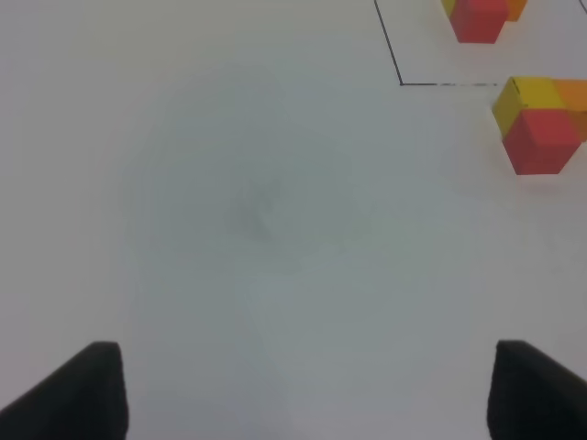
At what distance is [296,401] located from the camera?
34.7 cm

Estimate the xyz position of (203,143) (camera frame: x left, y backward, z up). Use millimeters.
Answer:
(78, -457, 66)

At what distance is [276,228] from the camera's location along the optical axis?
0.42 metres

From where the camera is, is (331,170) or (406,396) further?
(331,170)

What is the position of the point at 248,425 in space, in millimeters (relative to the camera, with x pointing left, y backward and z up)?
(30, -336, -121)

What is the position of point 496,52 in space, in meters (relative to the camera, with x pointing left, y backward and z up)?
(-0.199, -0.564, 0.172)

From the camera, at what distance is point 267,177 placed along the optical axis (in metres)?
0.44

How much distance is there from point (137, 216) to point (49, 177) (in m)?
0.08

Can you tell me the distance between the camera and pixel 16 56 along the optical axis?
0.49m

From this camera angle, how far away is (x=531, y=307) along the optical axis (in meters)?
0.40

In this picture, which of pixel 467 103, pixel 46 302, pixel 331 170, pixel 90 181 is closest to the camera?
pixel 46 302

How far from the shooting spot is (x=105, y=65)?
1.628 feet

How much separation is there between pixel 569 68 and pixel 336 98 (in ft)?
0.81

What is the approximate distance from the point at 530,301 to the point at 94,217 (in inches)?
12.65

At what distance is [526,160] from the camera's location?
0.46 m

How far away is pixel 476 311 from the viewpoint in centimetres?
39.5

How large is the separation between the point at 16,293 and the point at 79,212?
0.07 meters

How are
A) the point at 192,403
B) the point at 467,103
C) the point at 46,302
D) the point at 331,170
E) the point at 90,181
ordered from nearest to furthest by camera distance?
the point at 192,403, the point at 46,302, the point at 90,181, the point at 331,170, the point at 467,103

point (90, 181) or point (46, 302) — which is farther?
point (90, 181)

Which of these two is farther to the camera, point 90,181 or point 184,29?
point 184,29

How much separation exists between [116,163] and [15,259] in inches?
4.08

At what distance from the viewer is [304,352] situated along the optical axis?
365 mm

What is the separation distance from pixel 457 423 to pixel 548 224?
0.19 metres
